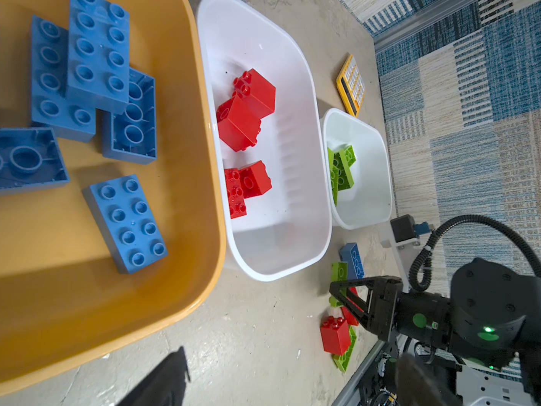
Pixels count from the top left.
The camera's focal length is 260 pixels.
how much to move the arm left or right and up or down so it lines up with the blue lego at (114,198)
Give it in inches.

4.8 inches left and 0.8 inches up

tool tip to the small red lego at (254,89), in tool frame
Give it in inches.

1.5 inches left, 3.2 inches up and 10.1 inches forward

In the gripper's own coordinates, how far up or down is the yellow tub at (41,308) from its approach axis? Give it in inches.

1.2 inches down

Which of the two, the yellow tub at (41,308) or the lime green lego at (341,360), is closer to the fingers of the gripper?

the yellow tub

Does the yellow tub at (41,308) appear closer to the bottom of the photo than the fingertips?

no

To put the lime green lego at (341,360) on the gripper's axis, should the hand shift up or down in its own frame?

down

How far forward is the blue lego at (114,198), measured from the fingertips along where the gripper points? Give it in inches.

4.3 inches

